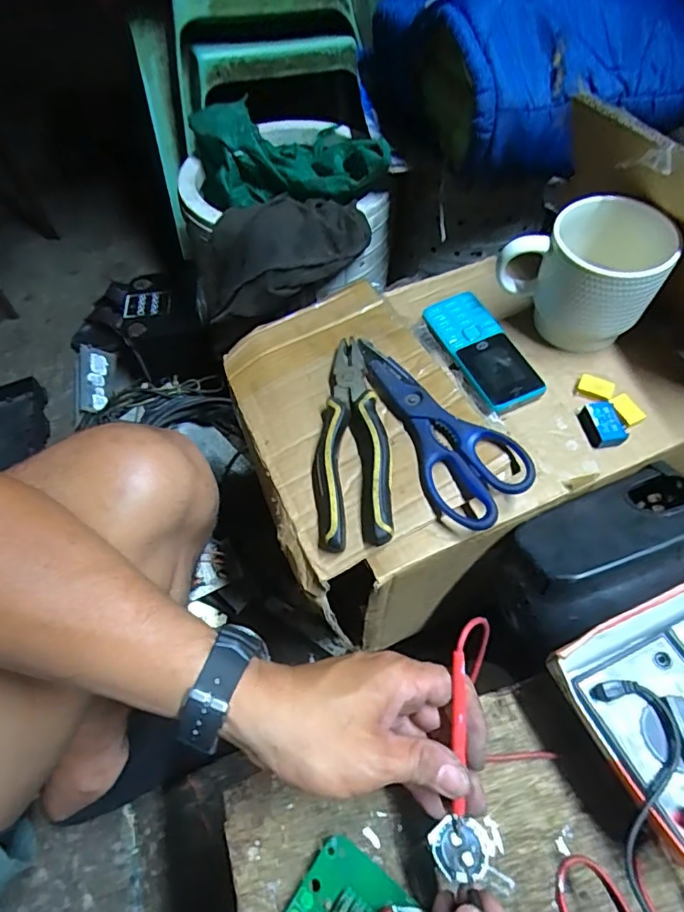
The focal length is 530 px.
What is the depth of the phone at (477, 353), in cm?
47.1
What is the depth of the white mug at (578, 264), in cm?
45.6
